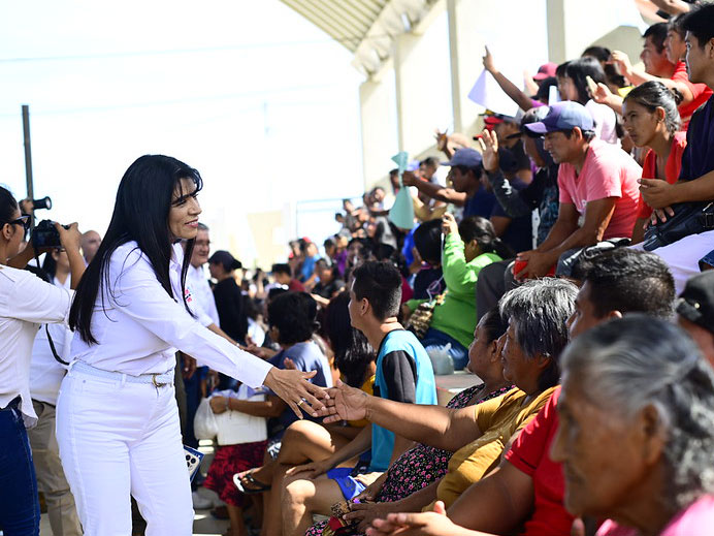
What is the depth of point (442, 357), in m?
6.336
